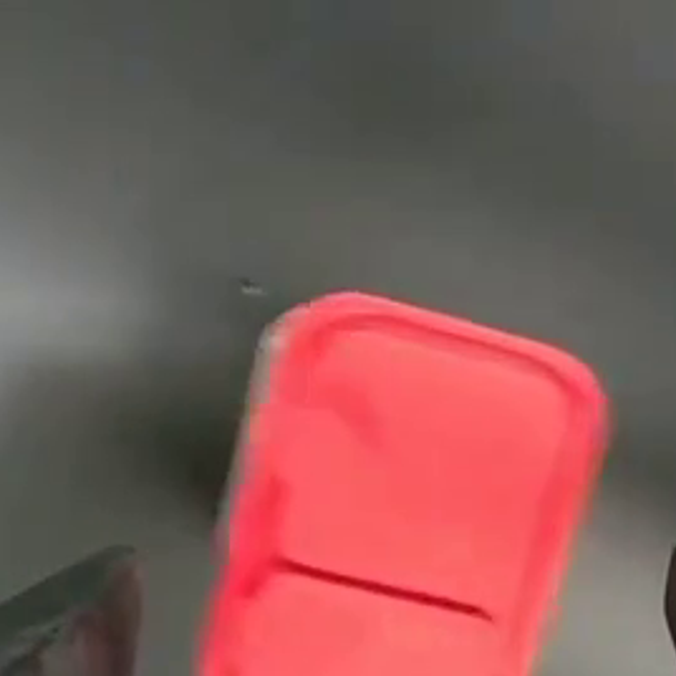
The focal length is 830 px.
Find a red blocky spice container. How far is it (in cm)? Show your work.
Pixel: (427, 430)
Edges: (231, 494), (562, 576)
Apparent size = sqrt((562 - 231)**2 + (576 - 494)**2) = 341 px
Real size ~ 5.0 cm
Distance from the camera = focal length * real size / apparent size = 830 * 5.0 / 341 = 12.2 cm
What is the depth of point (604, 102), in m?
0.190
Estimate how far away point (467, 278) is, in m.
0.193
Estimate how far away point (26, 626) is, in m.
0.081
